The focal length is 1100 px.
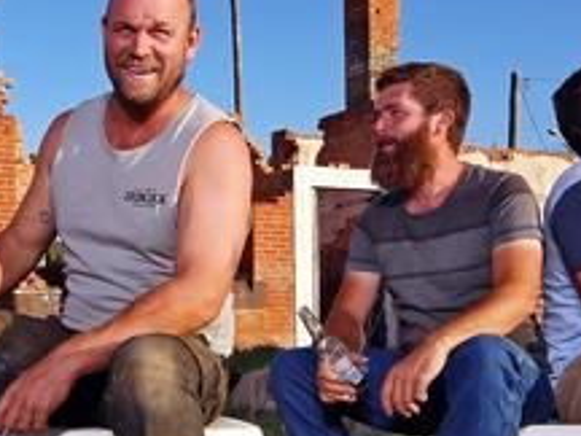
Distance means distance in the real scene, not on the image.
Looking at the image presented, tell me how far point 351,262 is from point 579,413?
2.65 feet

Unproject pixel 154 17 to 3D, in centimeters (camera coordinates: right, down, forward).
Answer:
(-33, -49, 268)

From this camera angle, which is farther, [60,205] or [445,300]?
[445,300]

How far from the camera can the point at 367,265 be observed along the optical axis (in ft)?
11.8

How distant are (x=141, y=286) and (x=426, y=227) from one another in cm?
103

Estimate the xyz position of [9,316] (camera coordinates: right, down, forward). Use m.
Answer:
(-0.74, 0.26, 2.86)

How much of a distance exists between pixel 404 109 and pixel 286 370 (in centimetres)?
87

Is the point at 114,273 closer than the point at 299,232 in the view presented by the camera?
Yes

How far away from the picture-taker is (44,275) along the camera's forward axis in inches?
575

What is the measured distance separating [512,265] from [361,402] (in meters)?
0.58

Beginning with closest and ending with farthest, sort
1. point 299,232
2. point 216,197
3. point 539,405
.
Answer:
point 216,197
point 539,405
point 299,232

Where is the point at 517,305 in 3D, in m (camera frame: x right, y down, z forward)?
(0.61, 0.24, 3.16)

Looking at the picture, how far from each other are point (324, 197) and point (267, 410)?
33.5ft

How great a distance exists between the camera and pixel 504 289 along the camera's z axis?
126 inches

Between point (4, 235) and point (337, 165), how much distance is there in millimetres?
14500

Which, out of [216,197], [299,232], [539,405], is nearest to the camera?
[216,197]

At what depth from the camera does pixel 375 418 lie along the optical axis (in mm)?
3332

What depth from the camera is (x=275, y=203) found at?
1598cm

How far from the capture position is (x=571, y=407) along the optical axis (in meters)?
3.30

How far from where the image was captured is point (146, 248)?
2.74 metres

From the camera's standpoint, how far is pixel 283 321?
15.7 metres

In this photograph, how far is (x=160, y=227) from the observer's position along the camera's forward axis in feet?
8.89

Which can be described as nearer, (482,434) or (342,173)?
(482,434)
